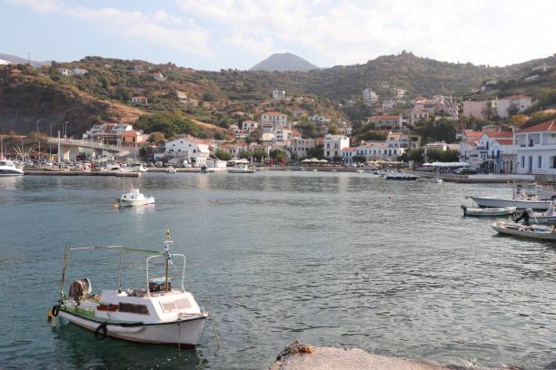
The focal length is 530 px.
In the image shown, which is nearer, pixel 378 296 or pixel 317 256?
pixel 378 296

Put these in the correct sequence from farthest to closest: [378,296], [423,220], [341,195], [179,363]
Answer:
1. [341,195]
2. [423,220]
3. [378,296]
4. [179,363]

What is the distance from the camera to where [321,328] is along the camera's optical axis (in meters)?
16.5

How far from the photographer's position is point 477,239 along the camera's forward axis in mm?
32906

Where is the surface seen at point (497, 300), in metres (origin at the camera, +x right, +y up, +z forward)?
(8.09, -4.27, 19.45)

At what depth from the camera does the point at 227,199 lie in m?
59.0

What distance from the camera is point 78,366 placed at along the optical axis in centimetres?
1395

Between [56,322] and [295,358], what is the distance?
27.7 feet

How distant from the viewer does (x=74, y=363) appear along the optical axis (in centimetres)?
1417

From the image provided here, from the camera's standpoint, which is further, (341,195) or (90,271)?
(341,195)

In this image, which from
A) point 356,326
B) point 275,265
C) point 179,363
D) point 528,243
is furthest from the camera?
point 528,243

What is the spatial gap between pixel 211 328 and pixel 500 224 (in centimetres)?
2475

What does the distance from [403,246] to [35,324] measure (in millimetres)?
20519

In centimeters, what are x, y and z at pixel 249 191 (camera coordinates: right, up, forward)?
(-383, -91, 7056)

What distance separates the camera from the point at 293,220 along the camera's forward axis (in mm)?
42031

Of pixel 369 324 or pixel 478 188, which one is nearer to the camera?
pixel 369 324

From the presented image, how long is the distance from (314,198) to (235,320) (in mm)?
45001

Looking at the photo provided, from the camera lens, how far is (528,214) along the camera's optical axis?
36.8m

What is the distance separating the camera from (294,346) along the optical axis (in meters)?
13.9

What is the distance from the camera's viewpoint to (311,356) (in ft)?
44.1

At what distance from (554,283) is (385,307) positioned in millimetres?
8358

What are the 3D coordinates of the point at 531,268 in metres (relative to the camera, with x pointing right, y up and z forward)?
(11.82, -3.91, 24.56)

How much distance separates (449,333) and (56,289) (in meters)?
14.5
